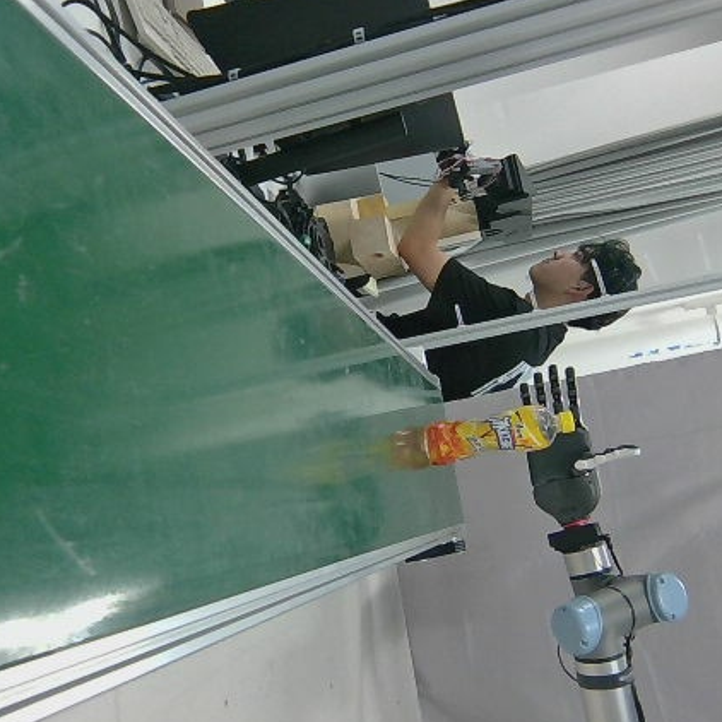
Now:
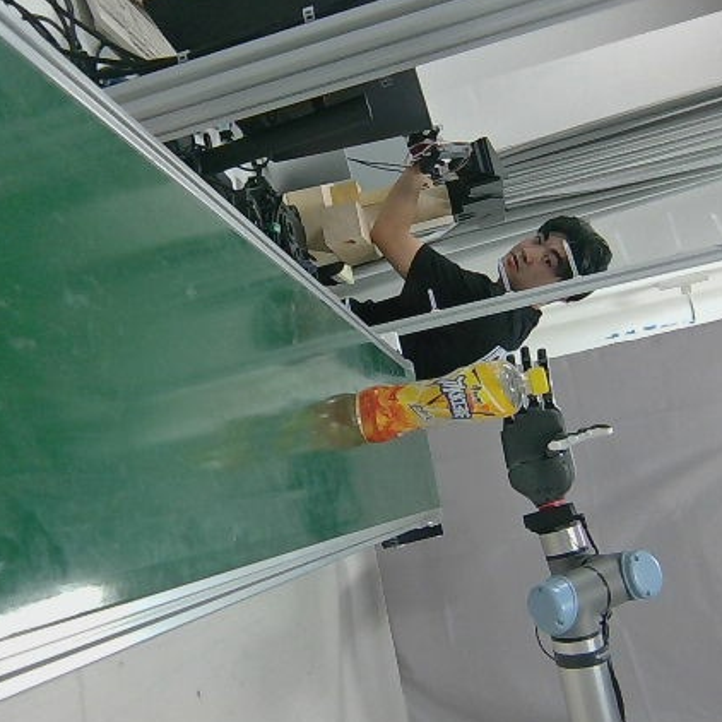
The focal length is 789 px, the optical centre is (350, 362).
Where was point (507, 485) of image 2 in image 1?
[532, 503]
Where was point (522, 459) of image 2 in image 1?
[548, 477]
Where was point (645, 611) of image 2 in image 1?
[668, 635]
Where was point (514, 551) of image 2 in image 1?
[535, 570]
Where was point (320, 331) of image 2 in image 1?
[350, 343]
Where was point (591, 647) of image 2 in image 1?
[614, 669]
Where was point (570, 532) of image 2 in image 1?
[595, 553]
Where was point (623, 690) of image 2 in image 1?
[645, 713]
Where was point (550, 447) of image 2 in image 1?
[576, 466]
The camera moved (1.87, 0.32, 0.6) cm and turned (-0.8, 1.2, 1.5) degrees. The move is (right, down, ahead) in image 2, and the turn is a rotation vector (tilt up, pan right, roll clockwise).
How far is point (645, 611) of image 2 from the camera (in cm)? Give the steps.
In image 1: (668, 635)
Lens distortion: small
Corrected for the turn = (668, 635) rotated by (0.8, -1.2, -1.5) degrees = (654, 612)
Disparity in x = 654 - 645 = 9 px, too small to triangulate
Depth by eye ≈ 160.5 cm
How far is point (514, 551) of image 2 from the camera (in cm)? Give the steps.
In image 1: (535, 570)
Lens distortion: small
Corrected for the turn = (535, 570) rotated by (0.8, -1.2, -1.5) degrees = (522, 553)
Disparity in x = 522 - 514 = 8 px, too small to triangulate
Depth by eye ≈ 167.8 cm
